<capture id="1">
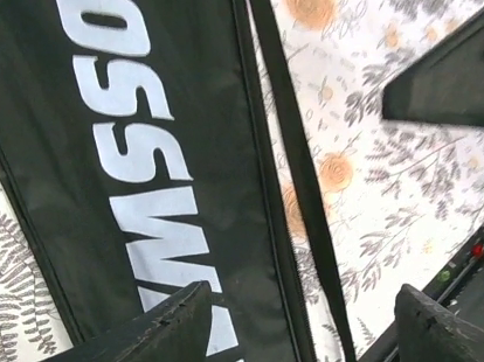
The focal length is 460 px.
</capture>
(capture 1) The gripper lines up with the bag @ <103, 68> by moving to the left.
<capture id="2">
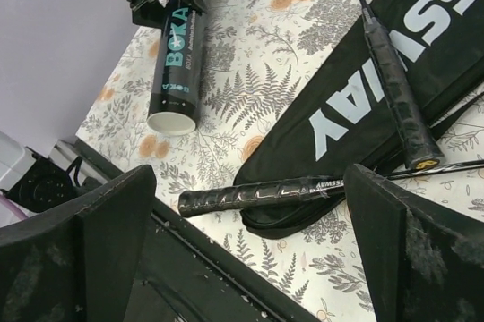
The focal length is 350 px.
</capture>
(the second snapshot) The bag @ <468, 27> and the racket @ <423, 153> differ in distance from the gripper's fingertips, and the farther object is the bag.
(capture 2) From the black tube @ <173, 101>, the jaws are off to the right as seen in the photo.
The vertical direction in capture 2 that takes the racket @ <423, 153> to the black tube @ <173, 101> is up.
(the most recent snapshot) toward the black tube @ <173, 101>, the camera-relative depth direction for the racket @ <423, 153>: farther
